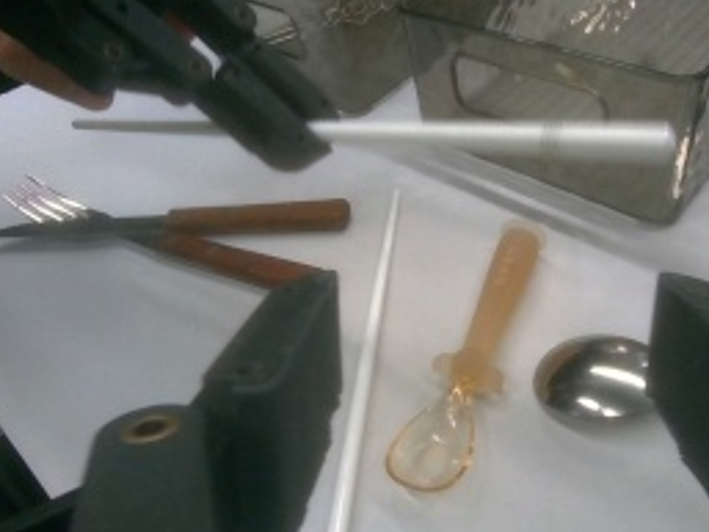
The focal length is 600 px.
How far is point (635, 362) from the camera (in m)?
0.220
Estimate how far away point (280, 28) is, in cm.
36.1
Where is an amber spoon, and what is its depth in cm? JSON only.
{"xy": [484, 326], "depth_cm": 23.6}
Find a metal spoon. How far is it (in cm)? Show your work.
Pixel: (594, 379)
Endpoints: (594, 337), (594, 423)
Size in pixels = 423 − 337 = 86 px
Actual size ≈ 3.3 cm
Distance from the camera = focal length × actual size / size in pixels = 600 × 3.3 / 86 = 23.0 cm
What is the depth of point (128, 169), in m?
0.365
